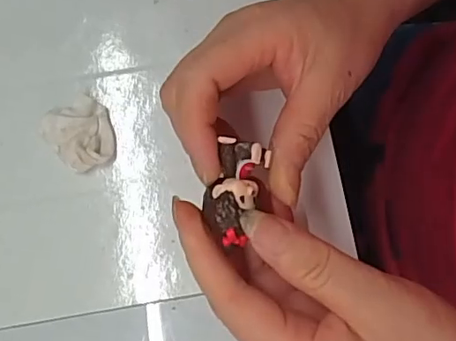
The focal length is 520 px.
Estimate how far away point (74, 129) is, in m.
0.28
